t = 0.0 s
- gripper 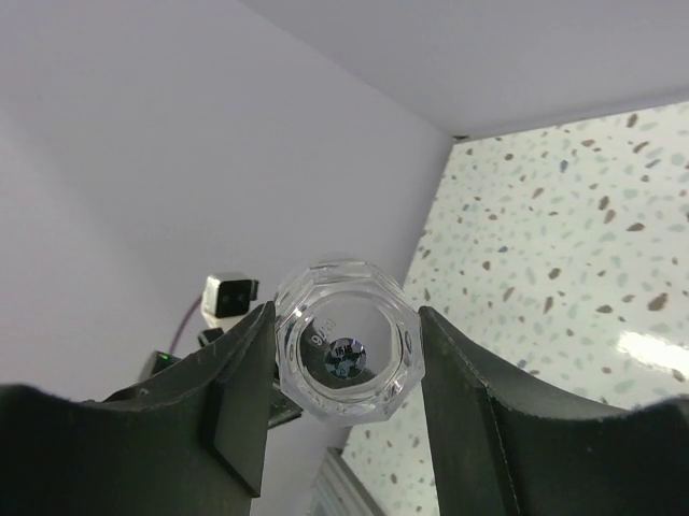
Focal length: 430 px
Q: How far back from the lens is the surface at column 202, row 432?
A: about 0.076 metres
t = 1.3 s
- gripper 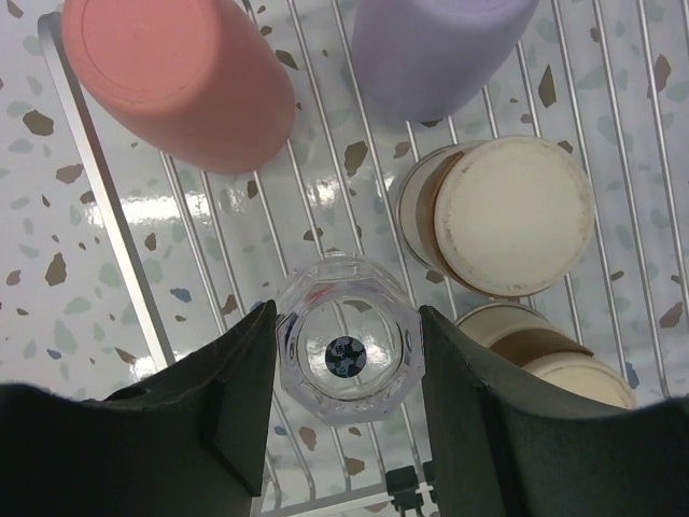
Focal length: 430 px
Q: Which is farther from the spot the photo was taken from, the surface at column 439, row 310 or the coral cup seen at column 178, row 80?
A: the surface at column 439, row 310
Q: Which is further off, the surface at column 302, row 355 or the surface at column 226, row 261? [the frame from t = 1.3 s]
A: the surface at column 226, row 261
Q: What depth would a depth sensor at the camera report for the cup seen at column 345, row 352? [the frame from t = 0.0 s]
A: about 0.131 metres
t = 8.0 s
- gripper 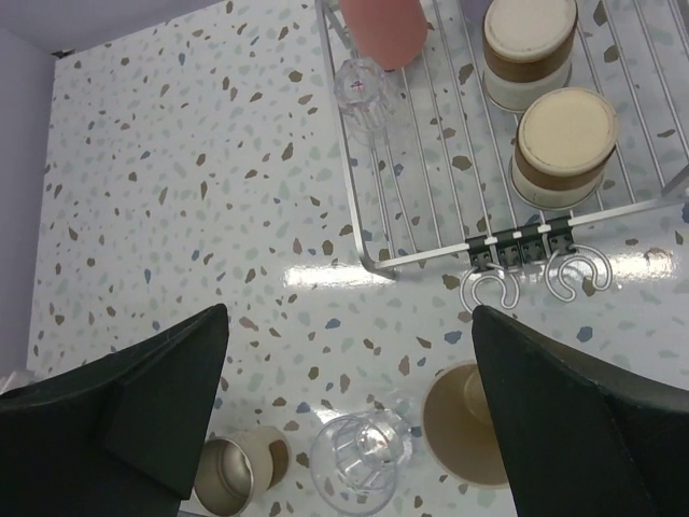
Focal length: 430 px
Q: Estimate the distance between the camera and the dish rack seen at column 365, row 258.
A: about 0.384 metres
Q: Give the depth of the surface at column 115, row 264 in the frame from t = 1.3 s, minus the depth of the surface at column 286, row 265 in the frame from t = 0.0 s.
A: -0.516 metres
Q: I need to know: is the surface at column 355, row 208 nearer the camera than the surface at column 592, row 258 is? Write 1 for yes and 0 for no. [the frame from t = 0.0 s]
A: 0
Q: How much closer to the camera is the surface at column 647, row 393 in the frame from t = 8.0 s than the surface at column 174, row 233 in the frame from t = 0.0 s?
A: 0.653 metres
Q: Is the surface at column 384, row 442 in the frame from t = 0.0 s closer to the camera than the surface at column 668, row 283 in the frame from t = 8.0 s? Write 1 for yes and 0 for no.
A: 0
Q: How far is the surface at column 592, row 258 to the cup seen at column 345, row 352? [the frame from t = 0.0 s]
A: about 0.524 metres
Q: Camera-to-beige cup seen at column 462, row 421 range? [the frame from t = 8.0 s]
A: about 0.386 metres
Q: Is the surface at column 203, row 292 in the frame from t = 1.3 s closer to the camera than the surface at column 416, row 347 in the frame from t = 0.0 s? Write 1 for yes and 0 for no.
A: 0
